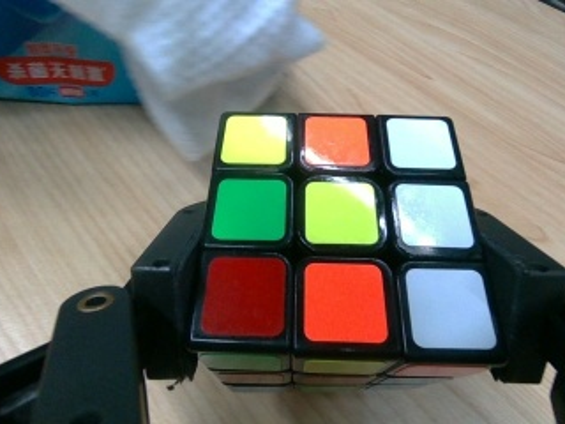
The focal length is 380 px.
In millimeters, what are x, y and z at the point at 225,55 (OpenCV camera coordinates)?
(-22, -61, 150)

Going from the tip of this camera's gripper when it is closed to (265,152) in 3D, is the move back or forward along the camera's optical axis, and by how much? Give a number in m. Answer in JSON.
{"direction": "back", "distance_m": 0.035}

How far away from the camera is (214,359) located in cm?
6.3

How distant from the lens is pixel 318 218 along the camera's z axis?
0.069 meters

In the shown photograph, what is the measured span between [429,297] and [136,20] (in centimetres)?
14.0

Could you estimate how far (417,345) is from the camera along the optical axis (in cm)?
5.8

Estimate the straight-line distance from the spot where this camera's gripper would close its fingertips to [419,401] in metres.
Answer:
0.076

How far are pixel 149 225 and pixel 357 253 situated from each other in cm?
12.9

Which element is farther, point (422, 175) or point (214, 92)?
point (214, 92)

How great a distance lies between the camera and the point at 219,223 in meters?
0.069

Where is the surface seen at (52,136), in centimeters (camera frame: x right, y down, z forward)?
(-11.9, -3.9, 19.9)

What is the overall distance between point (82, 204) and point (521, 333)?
176 millimetres

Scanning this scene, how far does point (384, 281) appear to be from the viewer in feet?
0.207

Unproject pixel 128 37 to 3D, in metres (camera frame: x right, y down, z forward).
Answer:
(-0.058, -0.066, 0.145)

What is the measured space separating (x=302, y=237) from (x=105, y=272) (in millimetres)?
120

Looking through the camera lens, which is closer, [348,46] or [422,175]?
[422,175]

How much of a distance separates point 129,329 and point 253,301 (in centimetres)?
1.9

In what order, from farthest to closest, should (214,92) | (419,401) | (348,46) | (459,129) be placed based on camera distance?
(348,46) → (459,129) → (214,92) → (419,401)

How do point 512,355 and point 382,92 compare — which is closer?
point 512,355

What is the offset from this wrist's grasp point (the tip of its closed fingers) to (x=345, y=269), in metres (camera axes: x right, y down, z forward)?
(-0.001, 0.001, -0.048)

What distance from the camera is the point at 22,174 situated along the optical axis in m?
0.184

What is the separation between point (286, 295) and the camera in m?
0.062

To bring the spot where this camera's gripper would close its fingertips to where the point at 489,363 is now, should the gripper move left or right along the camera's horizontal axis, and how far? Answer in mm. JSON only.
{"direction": "right", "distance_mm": 21}

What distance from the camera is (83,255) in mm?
162

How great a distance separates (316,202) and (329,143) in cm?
1.4

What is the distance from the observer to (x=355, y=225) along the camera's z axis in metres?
0.068

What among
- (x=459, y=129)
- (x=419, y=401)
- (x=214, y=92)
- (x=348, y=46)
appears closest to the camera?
(x=419, y=401)
